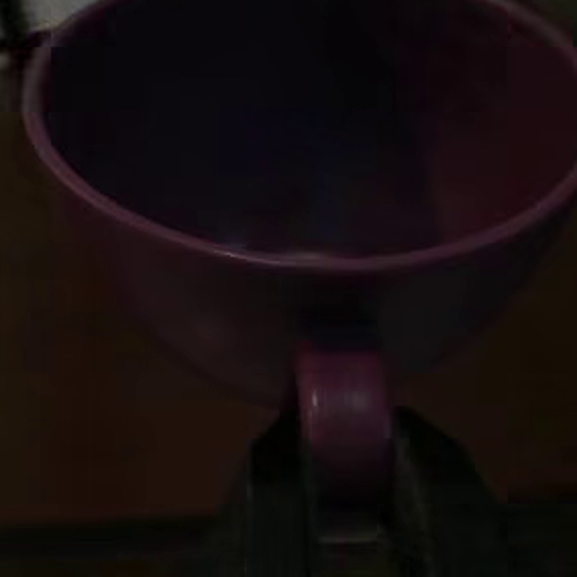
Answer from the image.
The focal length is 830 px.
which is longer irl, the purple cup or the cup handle the purple cup
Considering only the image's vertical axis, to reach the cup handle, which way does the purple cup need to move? down
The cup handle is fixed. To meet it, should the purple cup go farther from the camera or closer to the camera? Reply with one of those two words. closer
